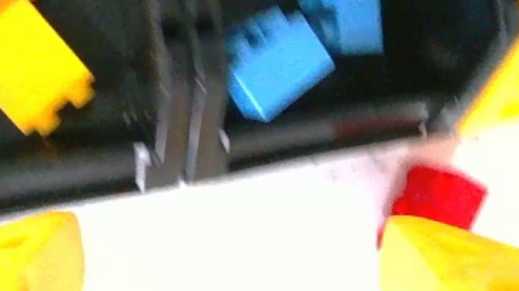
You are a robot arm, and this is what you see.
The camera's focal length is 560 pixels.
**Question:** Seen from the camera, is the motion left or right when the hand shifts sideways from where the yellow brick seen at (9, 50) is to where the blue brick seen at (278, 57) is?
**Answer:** Right

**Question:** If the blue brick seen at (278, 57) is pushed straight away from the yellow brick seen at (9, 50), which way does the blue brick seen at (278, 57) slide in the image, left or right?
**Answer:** Right

